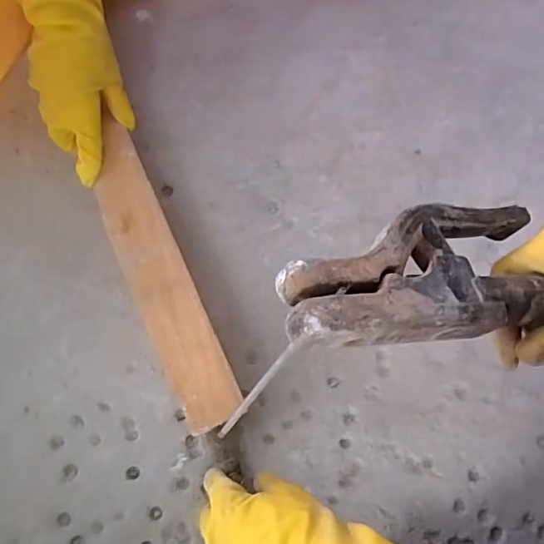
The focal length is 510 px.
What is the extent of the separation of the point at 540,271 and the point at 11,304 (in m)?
0.505

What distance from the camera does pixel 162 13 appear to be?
634mm

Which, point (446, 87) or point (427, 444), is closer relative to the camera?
point (427, 444)

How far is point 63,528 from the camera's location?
50.7cm

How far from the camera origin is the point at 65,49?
1.597 feet

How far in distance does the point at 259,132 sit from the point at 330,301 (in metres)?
0.424

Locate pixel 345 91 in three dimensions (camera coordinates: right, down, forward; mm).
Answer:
(94, -230, 647)

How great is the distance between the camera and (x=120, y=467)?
0.526 meters

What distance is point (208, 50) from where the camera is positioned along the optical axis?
0.641 meters

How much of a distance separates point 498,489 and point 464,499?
4.0cm

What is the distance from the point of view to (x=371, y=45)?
65.8 centimetres

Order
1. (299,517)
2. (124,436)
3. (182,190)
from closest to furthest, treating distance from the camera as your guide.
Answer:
(299,517) < (124,436) < (182,190)

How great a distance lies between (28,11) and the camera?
460mm

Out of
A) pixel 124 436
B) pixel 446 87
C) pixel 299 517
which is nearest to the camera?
pixel 299 517

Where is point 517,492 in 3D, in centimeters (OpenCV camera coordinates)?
(26.9, 24.1, 55.4)

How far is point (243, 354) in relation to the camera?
1.859ft

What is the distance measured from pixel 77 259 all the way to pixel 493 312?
43.1 centimetres

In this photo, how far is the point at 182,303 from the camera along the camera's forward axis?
1.723 ft

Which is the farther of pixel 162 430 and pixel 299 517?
pixel 162 430

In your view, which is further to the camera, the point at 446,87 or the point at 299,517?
the point at 446,87

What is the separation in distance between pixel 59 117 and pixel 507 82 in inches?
21.95

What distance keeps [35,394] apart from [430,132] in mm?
554

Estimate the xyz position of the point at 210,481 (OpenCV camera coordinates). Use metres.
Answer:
(-0.058, 0.199, 0.482)
